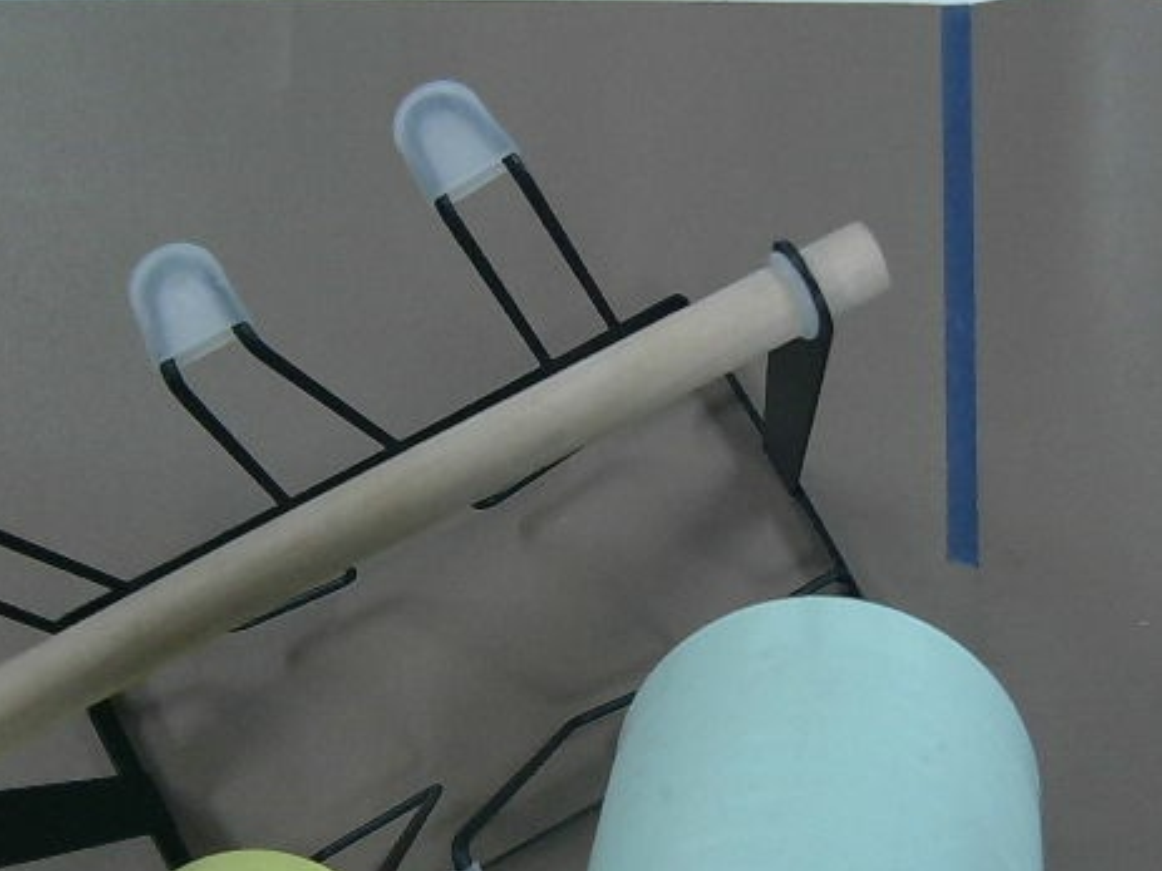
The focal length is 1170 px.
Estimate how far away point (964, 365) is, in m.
0.390
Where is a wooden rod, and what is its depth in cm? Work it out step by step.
Location: (96, 658)
Endpoints: (326, 494), (360, 558)
Span in pixels = √((360 - 326)² + (558 - 494)²) = 72 px
True span ≈ 1.3 cm
Depth = focal length · true span / span in pixels = 1170 · 1.3 / 72 = 21.1 cm
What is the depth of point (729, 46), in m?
0.405
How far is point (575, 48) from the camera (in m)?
0.406
